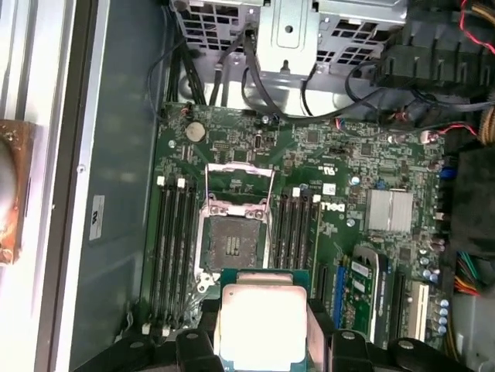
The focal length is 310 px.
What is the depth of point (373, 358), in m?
0.106
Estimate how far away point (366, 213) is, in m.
0.319
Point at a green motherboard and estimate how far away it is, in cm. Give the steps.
Position in the image: (319, 198)
Opposite edges: (148, 213), (431, 237)
Apparent span = √((431 - 148)² + (237 - 213)²) = 284 px
Real span ≈ 29.9 cm
Depth = focal length × real span / apparent span = 310 × 29.9 / 284 = 32.6 cm
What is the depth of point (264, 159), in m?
0.323
